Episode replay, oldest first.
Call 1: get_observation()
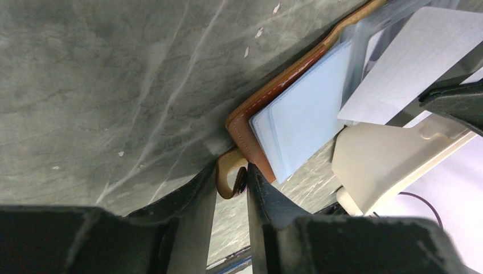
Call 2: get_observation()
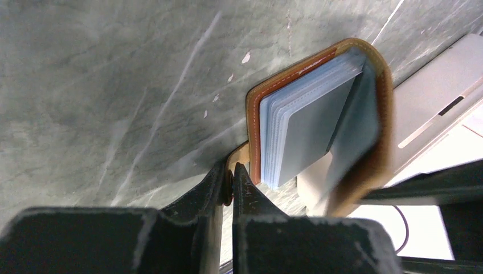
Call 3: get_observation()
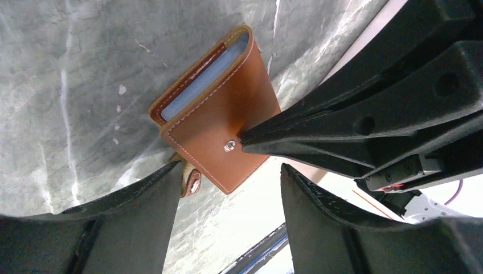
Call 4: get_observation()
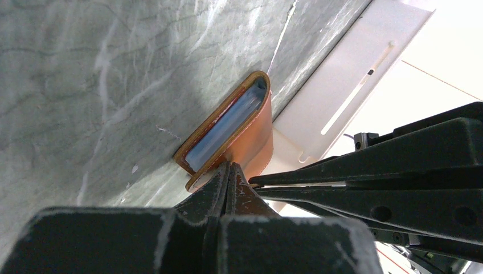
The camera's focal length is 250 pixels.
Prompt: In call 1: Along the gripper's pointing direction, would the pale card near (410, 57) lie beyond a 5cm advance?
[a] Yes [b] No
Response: [b] No

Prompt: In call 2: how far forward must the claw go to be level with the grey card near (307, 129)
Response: 1.3cm

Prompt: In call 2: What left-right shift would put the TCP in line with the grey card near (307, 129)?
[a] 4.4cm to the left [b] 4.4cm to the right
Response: [b] 4.4cm to the right

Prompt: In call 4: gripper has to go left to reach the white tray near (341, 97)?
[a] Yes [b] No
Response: [b] No

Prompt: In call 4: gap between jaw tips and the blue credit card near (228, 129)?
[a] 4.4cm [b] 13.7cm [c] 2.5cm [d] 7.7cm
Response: [c] 2.5cm

